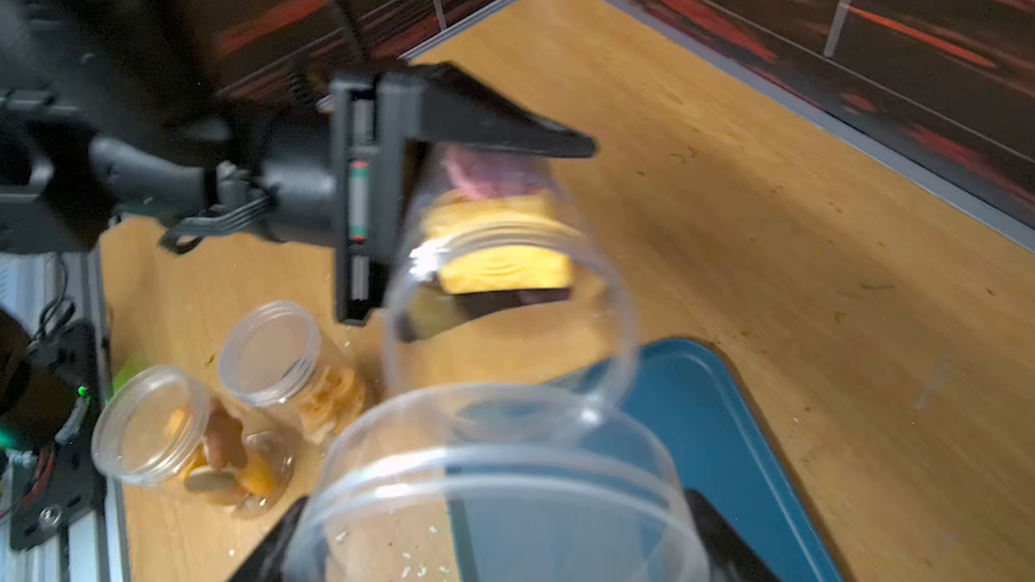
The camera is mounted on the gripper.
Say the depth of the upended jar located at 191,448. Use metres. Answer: 0.321 m.
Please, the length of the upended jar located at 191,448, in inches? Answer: 5.5 in.
